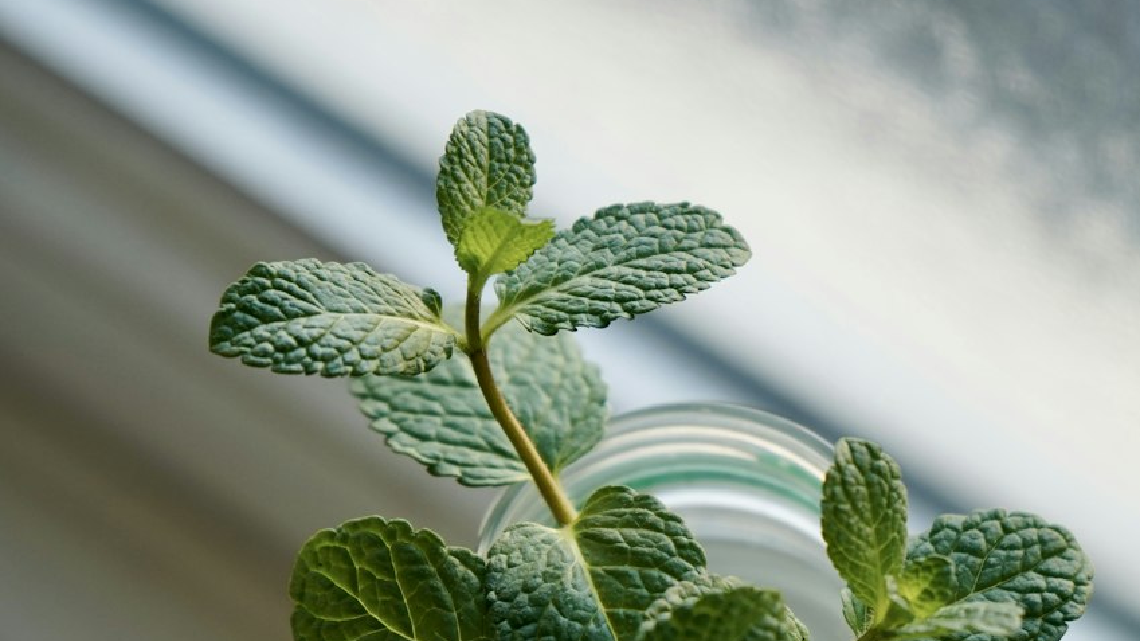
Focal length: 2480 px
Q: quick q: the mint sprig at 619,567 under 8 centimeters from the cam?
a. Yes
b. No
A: b.
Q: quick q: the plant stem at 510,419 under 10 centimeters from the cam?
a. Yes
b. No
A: b.
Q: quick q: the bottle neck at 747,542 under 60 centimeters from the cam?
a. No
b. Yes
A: b.
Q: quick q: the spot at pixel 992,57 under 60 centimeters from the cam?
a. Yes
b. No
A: a.
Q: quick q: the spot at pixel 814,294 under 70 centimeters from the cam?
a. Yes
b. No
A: a.
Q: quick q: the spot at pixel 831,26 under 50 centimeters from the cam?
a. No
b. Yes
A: b.
